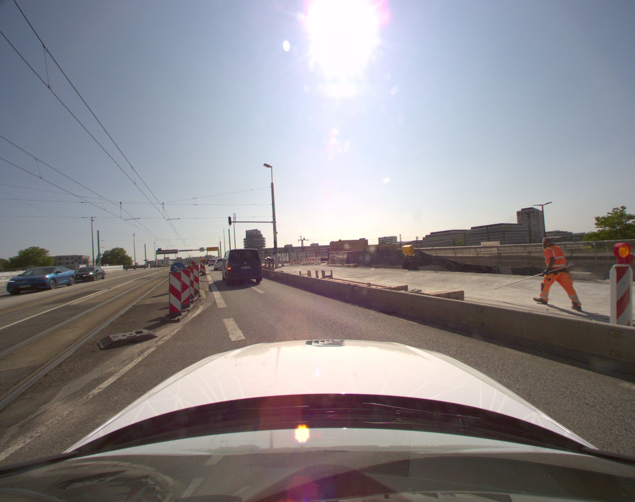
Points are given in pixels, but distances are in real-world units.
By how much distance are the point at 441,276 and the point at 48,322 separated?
14432 millimetres

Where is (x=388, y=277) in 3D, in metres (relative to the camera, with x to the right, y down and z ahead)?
(3.72, 1.54, 13.26)

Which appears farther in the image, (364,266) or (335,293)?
(364,266)

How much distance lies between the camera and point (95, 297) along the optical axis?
10.4 metres

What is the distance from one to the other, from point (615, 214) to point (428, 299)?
176ft

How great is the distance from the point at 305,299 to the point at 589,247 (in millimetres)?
11506

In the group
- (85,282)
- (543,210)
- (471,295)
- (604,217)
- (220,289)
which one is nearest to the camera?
(471,295)

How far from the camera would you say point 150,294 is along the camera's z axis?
1069 centimetres

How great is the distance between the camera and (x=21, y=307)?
906 centimetres

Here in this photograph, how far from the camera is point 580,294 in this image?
22.6 ft

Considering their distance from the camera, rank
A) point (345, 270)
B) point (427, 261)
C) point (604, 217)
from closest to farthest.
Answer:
point (427, 261), point (345, 270), point (604, 217)

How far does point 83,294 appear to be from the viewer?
1183cm

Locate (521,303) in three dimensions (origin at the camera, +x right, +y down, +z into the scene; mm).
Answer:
(5479, 1453, 6518)

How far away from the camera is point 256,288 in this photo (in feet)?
36.6

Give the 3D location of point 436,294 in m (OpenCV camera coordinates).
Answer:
(2.69, 1.03, 5.56)

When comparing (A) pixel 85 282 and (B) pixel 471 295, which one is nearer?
(B) pixel 471 295

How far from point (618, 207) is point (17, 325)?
62.7m

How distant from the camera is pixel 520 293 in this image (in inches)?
296

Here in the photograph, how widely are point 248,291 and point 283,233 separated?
18083 mm

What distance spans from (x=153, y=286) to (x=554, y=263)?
1732cm

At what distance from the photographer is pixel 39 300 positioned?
35.8 feet

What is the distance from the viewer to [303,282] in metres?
10.8

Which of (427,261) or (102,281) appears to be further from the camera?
(102,281)
